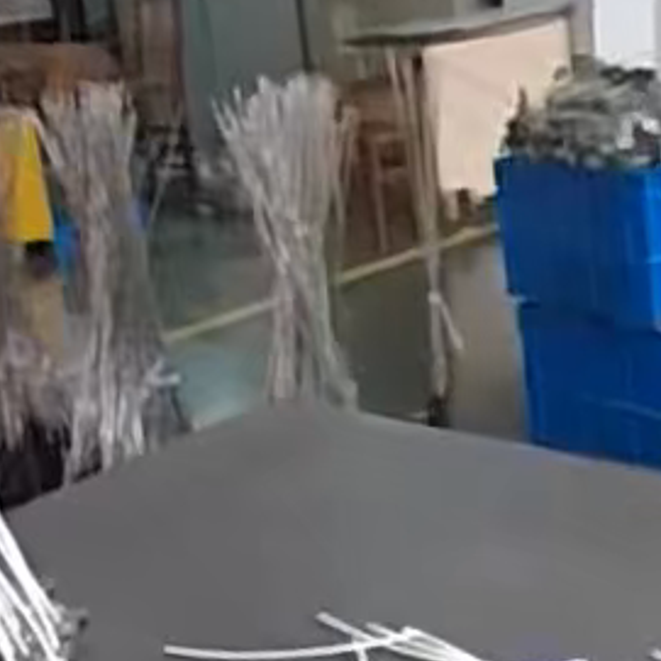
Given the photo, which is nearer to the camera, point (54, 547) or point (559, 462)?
point (559, 462)

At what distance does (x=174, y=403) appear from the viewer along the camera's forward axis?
2.41 m

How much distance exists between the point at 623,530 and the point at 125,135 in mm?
1281

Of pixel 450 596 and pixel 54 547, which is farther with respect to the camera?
pixel 54 547

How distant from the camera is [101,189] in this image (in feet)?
7.02

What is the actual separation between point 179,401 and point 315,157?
526mm

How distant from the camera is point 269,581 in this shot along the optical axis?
1.45 meters

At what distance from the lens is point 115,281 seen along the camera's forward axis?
7.327ft

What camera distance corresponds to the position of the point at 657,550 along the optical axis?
4.047 feet

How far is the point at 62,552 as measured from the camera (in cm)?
157.6

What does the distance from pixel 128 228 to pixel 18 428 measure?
26.51 inches

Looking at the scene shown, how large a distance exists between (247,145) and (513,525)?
74.7 cm

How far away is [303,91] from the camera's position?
2.01 meters

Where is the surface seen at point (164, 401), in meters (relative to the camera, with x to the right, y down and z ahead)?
(-0.270, 0.115, 2.410)

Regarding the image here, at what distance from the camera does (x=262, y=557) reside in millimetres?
1492

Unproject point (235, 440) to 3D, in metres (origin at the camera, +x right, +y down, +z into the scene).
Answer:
(-0.106, 0.123, 1.653)

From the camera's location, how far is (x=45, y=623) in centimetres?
107.7

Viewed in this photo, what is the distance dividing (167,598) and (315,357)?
1.912 feet

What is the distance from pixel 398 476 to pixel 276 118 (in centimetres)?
72.5

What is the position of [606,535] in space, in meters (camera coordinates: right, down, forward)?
(0.233, 0.174, 1.264)
